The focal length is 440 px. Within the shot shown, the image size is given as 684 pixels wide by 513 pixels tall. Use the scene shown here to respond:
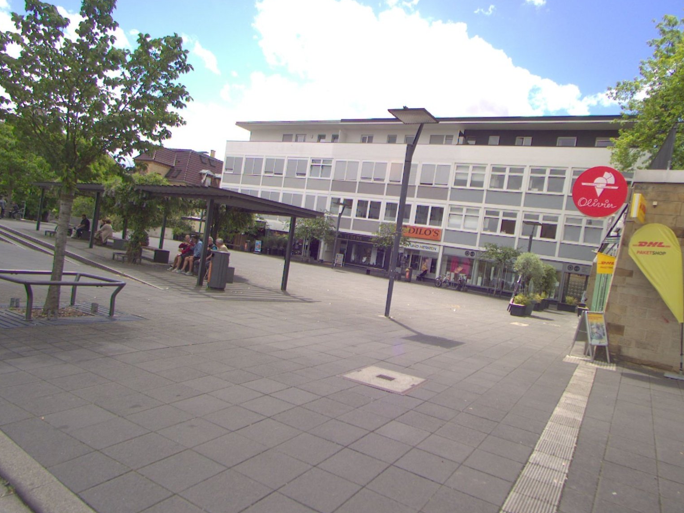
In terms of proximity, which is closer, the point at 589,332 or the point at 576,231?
the point at 589,332

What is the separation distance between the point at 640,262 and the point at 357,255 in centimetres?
3306

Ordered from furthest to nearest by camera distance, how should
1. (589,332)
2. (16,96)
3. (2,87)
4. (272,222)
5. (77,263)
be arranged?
1. (272,222)
2. (77,263)
3. (589,332)
4. (16,96)
5. (2,87)

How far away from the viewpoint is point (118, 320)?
7217 mm

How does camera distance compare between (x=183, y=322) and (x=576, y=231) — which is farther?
(x=576, y=231)

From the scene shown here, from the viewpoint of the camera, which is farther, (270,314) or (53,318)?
(270,314)

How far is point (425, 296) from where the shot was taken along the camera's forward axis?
21.6 metres

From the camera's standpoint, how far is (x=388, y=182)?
39.1 metres

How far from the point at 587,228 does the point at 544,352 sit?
2590 centimetres

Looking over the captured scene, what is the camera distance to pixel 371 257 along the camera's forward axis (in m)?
40.7

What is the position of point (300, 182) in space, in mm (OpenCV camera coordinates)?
(-4068, -7049, 44627)

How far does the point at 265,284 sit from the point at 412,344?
9077 millimetres

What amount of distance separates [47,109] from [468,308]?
50.4 ft

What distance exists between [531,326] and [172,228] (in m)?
41.5

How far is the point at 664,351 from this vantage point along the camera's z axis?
761 centimetres

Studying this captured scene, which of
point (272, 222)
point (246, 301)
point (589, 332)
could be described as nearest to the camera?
point (589, 332)

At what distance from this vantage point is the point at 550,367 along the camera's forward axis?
7.13 meters

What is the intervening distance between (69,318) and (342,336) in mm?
4221

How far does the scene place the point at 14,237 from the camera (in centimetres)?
2272

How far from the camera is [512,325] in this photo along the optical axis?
521 inches

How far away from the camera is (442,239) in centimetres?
3595

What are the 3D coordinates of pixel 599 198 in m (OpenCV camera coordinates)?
(5.20, -1.12, 8.54)

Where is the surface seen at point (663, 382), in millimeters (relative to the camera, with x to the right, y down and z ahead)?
(5246, 1974, 6764)
